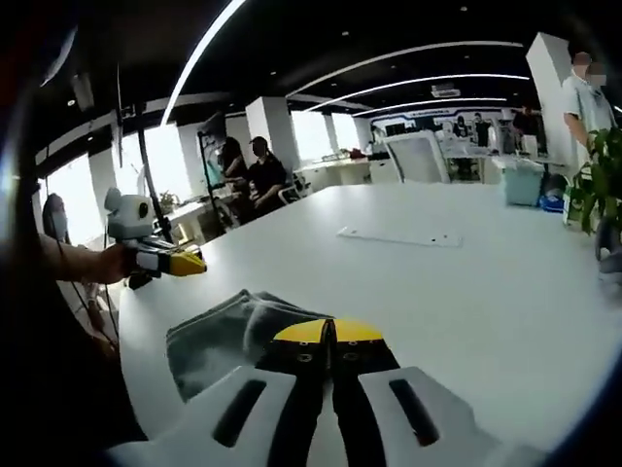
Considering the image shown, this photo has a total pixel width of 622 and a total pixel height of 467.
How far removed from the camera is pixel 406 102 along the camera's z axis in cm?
538.7

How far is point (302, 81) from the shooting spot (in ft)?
11.519

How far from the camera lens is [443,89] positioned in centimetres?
433.6

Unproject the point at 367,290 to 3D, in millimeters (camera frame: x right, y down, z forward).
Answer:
(68, 97, 295)

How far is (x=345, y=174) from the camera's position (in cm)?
330.9

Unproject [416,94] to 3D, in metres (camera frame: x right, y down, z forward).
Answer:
(2.964, -4.162, 5.037)

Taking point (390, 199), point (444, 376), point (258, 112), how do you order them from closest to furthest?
point (444, 376), point (390, 199), point (258, 112)

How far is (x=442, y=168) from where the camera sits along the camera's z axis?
0.900 m

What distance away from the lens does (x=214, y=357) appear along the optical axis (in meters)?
0.164

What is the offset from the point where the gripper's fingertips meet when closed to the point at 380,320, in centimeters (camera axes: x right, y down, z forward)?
(6.1, 6.3, 10.5)

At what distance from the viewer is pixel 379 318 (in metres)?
0.236

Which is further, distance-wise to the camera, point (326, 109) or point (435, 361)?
point (326, 109)

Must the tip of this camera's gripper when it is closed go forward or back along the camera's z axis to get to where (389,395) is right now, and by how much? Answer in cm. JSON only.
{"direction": "back", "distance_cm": 8.4}

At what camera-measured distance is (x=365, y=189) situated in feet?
3.150

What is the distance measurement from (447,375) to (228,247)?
609 millimetres

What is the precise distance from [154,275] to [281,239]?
1.243 ft

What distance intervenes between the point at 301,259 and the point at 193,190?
4363 mm

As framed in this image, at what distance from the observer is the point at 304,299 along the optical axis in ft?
0.993

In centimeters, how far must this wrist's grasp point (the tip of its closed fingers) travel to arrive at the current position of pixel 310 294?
19.5

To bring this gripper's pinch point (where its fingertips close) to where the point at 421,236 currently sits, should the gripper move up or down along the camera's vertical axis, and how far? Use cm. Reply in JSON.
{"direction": "up", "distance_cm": 3.3}

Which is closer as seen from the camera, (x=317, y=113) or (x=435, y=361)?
(x=435, y=361)

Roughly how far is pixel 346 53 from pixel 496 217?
3688 millimetres

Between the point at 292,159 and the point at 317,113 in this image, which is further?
the point at 317,113

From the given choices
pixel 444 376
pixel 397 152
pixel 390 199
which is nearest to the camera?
pixel 444 376

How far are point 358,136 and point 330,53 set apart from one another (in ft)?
10.827

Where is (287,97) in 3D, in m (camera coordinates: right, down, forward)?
(-0.870, -3.145, 4.274)

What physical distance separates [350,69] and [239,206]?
3.557 meters
